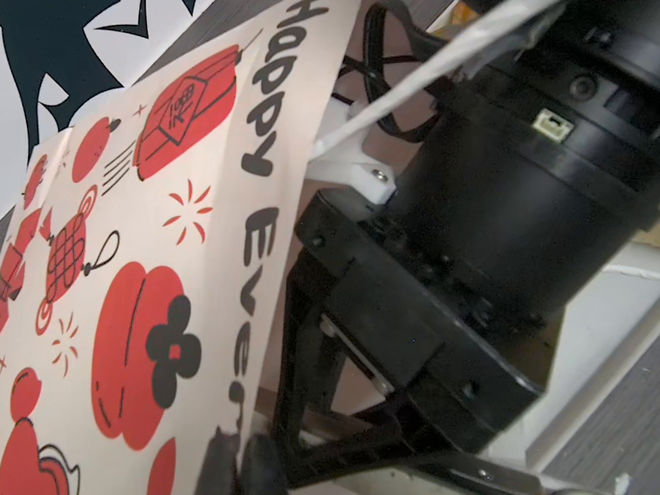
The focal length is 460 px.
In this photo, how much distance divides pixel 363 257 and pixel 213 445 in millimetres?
54

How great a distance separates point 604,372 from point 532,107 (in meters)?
0.19

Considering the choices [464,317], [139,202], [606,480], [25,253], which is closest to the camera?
[464,317]

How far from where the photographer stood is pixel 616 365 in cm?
26.2

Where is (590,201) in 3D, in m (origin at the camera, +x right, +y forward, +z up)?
(0.058, 0.122, 0.011)

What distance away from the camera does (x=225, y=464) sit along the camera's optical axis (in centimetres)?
8.4

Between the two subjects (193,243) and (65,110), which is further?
(65,110)

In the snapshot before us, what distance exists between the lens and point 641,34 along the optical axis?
110 mm

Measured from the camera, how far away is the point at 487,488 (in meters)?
0.15

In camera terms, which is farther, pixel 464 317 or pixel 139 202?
pixel 139 202

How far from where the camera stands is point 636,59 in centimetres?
11.2

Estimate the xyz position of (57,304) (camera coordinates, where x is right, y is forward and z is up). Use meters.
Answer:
(-0.117, 0.183, -0.023)

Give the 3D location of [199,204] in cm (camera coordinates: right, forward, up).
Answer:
(-4.0, 13.5, 1.2)

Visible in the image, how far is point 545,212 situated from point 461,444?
0.06 metres

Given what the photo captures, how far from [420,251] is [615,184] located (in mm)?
45

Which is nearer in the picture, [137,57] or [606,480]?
[606,480]

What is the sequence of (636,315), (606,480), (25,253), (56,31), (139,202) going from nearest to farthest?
(139,202), (25,253), (606,480), (636,315), (56,31)

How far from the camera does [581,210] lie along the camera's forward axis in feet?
0.40

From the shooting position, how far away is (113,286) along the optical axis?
6.24 inches

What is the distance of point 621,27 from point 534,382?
74 mm

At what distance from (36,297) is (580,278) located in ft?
0.69

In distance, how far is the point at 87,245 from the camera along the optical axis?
18.3 cm

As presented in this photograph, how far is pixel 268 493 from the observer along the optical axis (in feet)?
0.25
